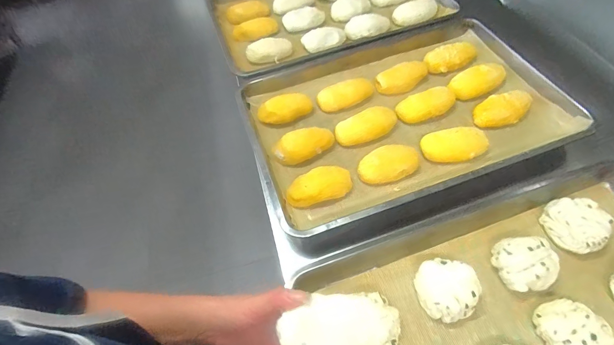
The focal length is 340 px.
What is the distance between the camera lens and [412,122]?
712mm

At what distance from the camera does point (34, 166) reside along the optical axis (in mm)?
1991

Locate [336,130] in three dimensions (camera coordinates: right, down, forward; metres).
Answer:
(0.061, -0.087, 0.692)

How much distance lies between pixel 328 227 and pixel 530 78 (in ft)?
1.795

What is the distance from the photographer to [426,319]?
1.607ft

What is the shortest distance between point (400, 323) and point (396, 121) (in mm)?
398

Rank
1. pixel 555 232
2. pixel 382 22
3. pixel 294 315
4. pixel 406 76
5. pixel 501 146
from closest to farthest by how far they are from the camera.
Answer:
pixel 294 315, pixel 555 232, pixel 501 146, pixel 406 76, pixel 382 22

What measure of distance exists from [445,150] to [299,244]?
1.067 feet

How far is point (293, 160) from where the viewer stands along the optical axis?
66.9cm

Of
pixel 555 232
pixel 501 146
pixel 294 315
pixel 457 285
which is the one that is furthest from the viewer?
pixel 501 146

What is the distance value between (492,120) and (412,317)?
0.433m

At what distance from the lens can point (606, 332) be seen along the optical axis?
43.2 cm

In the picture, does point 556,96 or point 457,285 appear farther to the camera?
point 556,96

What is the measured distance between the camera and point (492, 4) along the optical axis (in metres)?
1.021

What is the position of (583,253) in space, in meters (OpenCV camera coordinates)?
(0.420, 0.123, 0.510)

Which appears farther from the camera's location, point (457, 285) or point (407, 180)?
point (407, 180)

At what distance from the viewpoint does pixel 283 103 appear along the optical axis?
0.746 m

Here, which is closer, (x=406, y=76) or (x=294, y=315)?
(x=294, y=315)

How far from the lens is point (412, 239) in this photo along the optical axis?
53.5cm

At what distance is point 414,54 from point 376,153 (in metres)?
0.366

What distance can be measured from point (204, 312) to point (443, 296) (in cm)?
31.9

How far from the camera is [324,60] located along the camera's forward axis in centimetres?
79.8

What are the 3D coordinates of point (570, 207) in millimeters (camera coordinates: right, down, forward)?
(417, 55, 531)
